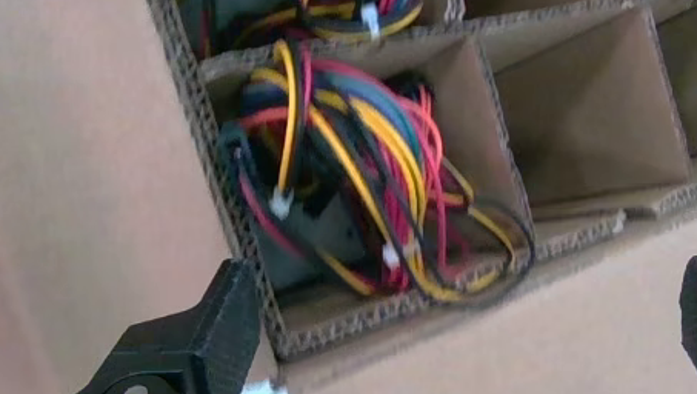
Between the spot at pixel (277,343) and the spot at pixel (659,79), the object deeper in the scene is the spot at pixel (659,79).
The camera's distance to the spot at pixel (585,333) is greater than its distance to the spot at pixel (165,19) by 33 millimetres.
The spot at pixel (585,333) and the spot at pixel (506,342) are 36 millimetres apart.
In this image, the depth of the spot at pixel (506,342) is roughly 211 millimetres.
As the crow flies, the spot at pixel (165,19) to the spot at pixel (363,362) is 110 millimetres.
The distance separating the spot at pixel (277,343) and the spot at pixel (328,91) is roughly 73 millimetres.
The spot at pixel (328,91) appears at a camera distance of 181 millimetres.
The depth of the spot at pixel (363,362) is 189 millimetres.
